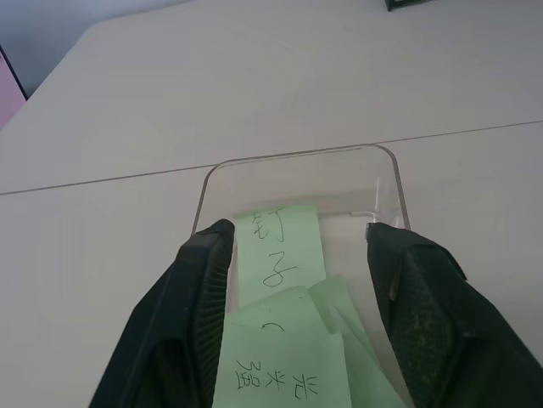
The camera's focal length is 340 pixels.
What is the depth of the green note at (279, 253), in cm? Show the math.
Actual size ≈ 5.2 cm
Edges: (237, 259), (321, 248)
Size in the image = √((321 − 237)² + (259 − 248)²) = 85 px
Depth = focal length × actual size ÷ size in the image = 340 × 5.2 ÷ 85 = 20.8 cm
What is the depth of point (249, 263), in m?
0.20
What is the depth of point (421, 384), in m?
0.07
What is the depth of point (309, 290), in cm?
17.7
